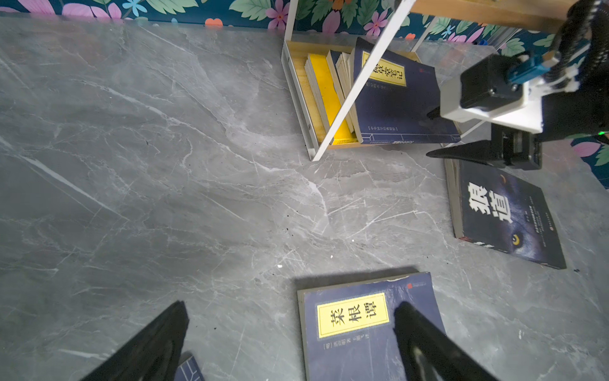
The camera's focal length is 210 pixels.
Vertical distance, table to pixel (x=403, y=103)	82 millimetres.
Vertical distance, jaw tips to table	160 millimetres.
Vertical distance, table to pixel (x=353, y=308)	15 millimetres.
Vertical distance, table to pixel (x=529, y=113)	169 millimetres.
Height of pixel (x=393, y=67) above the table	92 millimetres.
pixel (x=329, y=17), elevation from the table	22 millimetres.
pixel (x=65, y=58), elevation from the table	0 millimetres.
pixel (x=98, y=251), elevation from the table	0 millimetres.
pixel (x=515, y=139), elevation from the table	148 millimetres.
